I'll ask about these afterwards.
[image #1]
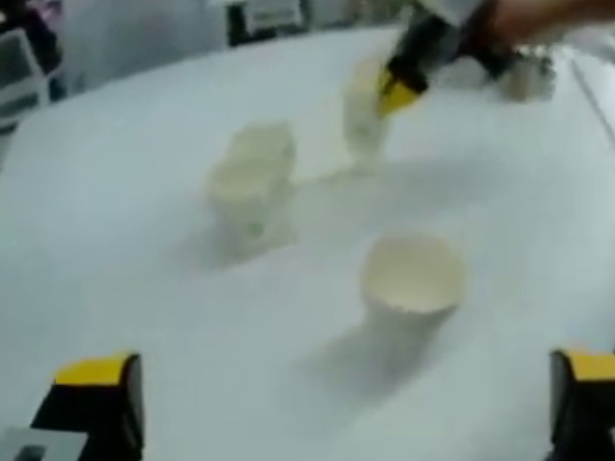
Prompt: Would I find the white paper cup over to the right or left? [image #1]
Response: Right

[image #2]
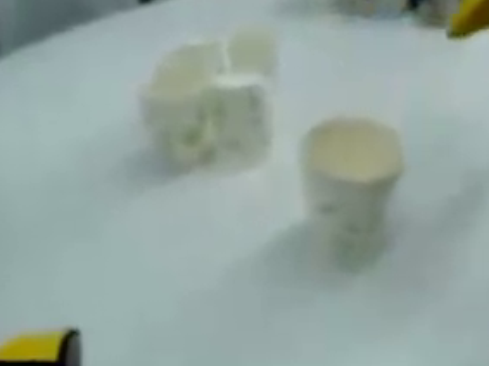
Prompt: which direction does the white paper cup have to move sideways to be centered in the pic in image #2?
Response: Left

